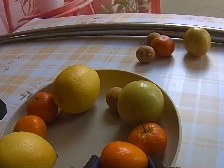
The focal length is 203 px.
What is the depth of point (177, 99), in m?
0.240
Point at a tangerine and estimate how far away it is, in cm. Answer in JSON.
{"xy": [163, 46], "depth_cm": 29.1}
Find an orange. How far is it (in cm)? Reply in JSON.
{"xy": [124, 163], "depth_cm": 12.1}
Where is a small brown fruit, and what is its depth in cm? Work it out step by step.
Pixel: (113, 98)
Edge pixels: (110, 108), (115, 87)
Size in pixels = sqrt((115 - 110)^2 + (108 - 87)^2) = 22 px
Physical size ≈ 2.5 cm
Depth = focal length * physical size / size in pixels = 203 * 2.5 / 22 = 23.1 cm
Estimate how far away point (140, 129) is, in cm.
16.9
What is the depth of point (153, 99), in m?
0.189
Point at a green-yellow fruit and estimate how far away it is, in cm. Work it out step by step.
Pixel: (141, 102)
Edge pixels: (117, 104), (164, 99)
Size in pixels = sqrt((164 - 117)^2 + (104 - 99)^2) = 47 px
Physical size ≈ 4.6 cm
Depth = focal length * physical size / size in pixels = 203 * 4.6 / 47 = 19.9 cm
